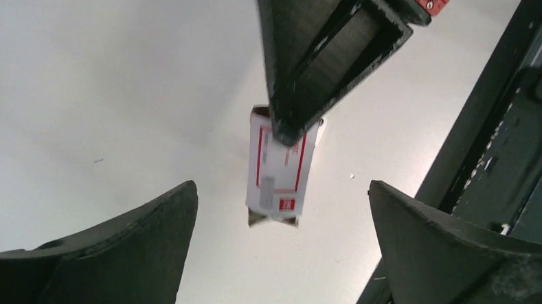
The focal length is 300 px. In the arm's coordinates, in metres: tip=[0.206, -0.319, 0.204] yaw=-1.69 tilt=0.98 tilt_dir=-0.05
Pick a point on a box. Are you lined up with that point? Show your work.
Box: at (279, 164)
Where the gripper would land if lowered straight down: (289, 186)
Error right in the image ≈ -0.005 m
Error up in the image ≈ 0.014 m
Image right, in the arm's axes = (cos(yaw), sin(yaw)) = (cos(-1.69), sin(-1.69)) = (-0.119, -0.993)
Image up, in the arm's axes = (-sin(yaw), cos(yaw)) = (0.993, -0.119)
Move = error right · image right + error up · image up = -0.005 · (-0.119, -0.993) + 0.014 · (0.993, -0.119) = (0.014, 0.003) m
Target = tip + move = (0.206, -0.319) + (0.014, 0.003) = (0.220, -0.316) m
Distance to move = √(0.014² + 0.003²) = 0.014 m
Lined up (within 0.02 m)? 0.014 < 0.02, so yes
